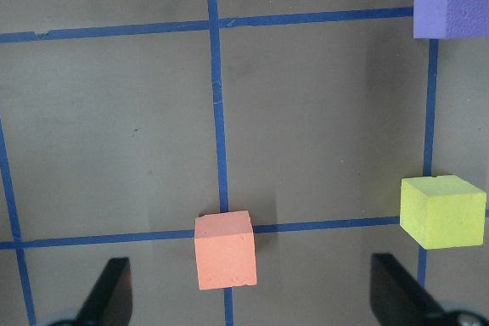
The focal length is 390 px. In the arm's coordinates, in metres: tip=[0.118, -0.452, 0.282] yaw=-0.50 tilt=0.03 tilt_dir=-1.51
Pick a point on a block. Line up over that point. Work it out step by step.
Block: pixel (442, 207)
Going straight down, the gripper lands at: (226, 139)
Gap right in the picture ≈ 0.217 m
Gap up in the picture ≈ -0.065 m
Picture right, in the arm's axes = (cos(yaw), sin(yaw)) = (cos(-0.50), sin(-0.50)) = (0.878, -0.479)
Picture up, in the arm's axes = (-sin(yaw), cos(yaw)) = (0.479, 0.878)
Move = gap right * picture right + gap up * picture up = 0.217 * (0.878, -0.479) + (-0.065) * (0.479, 0.878) = (0.159, -0.161) m
New position = tip + move = (0.118, -0.452) + (0.159, -0.161) = (0.277, -0.613) m
Distance to move = sqrt(0.159^2 + (-0.161)^2) = 0.226 m
Lined up before moving (within 0.02 m)? 0.226 >= 0.02, so no
